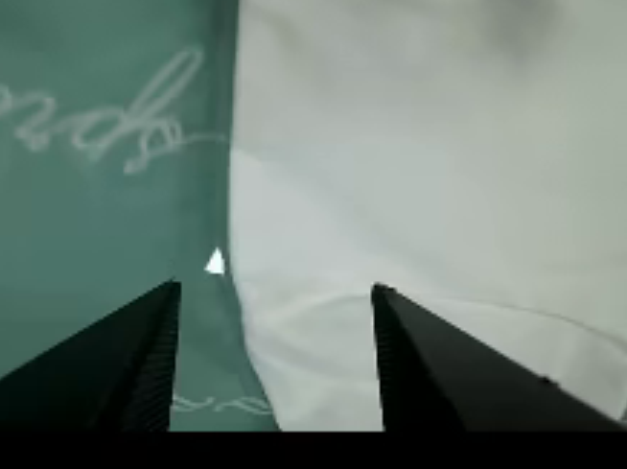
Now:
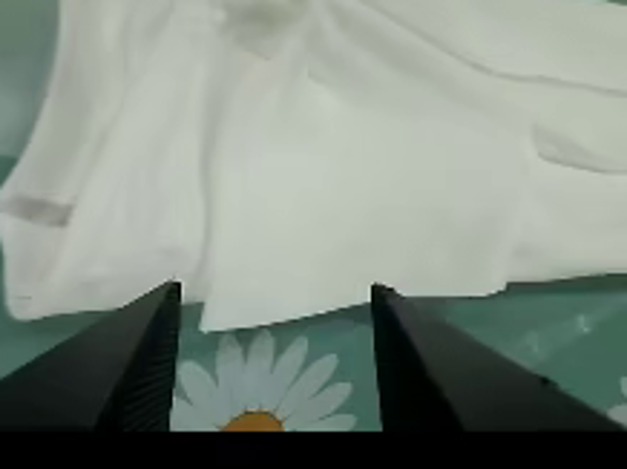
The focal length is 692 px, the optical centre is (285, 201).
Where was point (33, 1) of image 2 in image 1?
out of view
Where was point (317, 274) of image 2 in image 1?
out of view
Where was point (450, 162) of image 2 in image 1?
out of view
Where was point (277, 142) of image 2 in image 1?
out of view
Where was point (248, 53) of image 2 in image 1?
out of view
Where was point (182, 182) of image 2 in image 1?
out of view
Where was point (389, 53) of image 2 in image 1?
out of view
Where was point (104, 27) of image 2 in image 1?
out of view
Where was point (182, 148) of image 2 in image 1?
out of view
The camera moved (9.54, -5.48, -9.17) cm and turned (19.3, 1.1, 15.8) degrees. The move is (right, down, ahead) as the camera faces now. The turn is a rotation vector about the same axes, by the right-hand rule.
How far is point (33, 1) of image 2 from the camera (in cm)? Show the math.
Same point in image 1: out of view, so can't triangulate
Depth ≈ 27.4 cm
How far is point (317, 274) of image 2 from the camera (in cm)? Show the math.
Same point in image 1: out of view, so can't triangulate
Depth ≈ 35.2 cm
